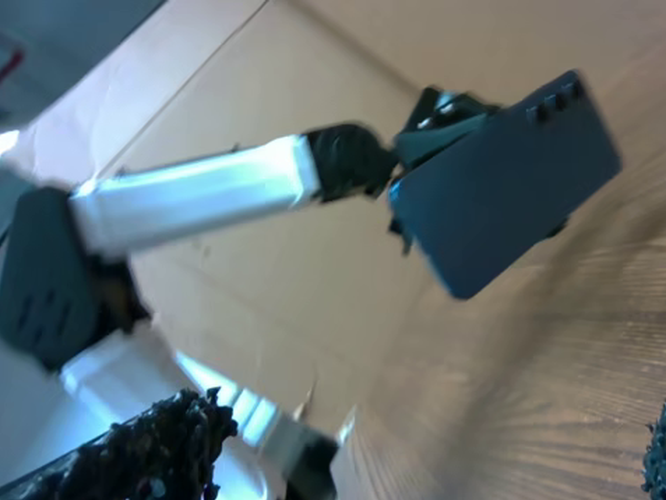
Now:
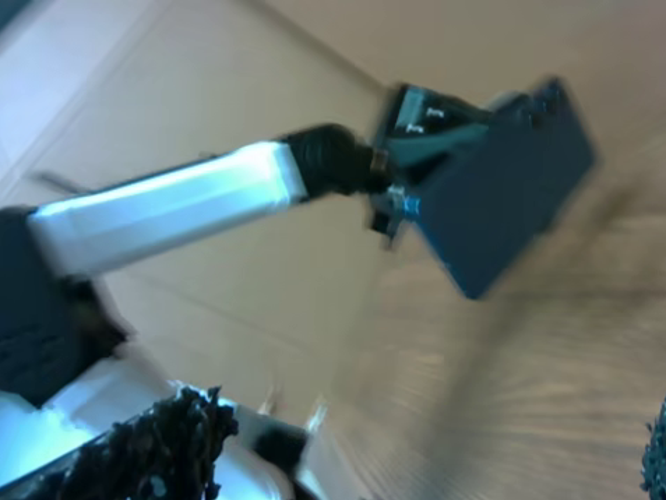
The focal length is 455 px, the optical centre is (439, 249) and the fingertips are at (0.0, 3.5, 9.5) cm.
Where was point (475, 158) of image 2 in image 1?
[468, 147]
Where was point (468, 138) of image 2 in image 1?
[468, 129]
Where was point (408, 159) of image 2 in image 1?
[414, 154]
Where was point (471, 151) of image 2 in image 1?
[464, 140]
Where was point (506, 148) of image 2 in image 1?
[506, 141]
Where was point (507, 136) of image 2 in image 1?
[508, 127]
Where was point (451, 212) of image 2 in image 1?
[437, 203]
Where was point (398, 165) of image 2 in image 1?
[405, 159]
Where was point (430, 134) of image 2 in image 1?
[436, 128]
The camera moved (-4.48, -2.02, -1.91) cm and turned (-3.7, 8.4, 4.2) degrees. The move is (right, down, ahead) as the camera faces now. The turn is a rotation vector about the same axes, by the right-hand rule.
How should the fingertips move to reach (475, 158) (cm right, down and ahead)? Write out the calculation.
Match in image 1: (468, 147)
Lens distortion: small
With the camera's turn undone = (468, 147) rotated by (3.7, -8.4, -4.2) degrees = (392, 116)
Parallax in x = 392 - 475 = -83 px
Pixels from centre = 392 - 439 = -47 px
Depth = (focal length * move right - pixels from centre * move ahead) / parallax = (455 * (-4.48) - (-47) * (-1.91)) / (-83) = (-2038.4 - 89.77) / (-83) = -2128.17 / (-83) = 25.6 cm
Right of the camera = (x - centre x) * depth / focal length = (475 - 439) * 25.6 / 455 = 2.0 cm
Down from the camera = (y - centre y) * depth / focal length = (158 - 249) * 25.6 / 455 = -5.1 cm
From the fingertips = (right, down, depth) - fingertips = (2.0, -5.1, 25.6) - (0.0, 3.5, 9.5) = (2.0, -8.6, 16.1) cm
Between the fingers? no
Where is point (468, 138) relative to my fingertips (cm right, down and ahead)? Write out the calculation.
Match in image 1: (468, 129)
Lens distortion: small
With the camera's turn undone = (468, 129) rotated by (3.7, -8.4, -4.2) degrees = (391, 97)
Parallax in x = 391 - 468 = -77 px
Pixels from centre = 391 - 439 = -48 px
Depth = (focal length * move right - pixels from centre * move ahead) / parallax = (455 * (-4.48) - (-48) * (-1.91)) / (-77) = (-2038.4 - 91.68) / (-77) = -2130.08 / (-77) = 27.7 cm
Right of the camera = (x - centre x) * depth / focal length = (468 - 439) * 27.7 / 455 = 1.8 cm
Down from the camera = (y - centre y) * depth / focal length = (138 - 249) * 27.7 / 455 = -6.8 cm
From the fingertips = (right, down, depth) - fingertips = (1.8, -6.8, 27.7) - (0.0, 3.5, 9.5) = (1.8, -10.3, 18.2) cm
Between the fingers? no
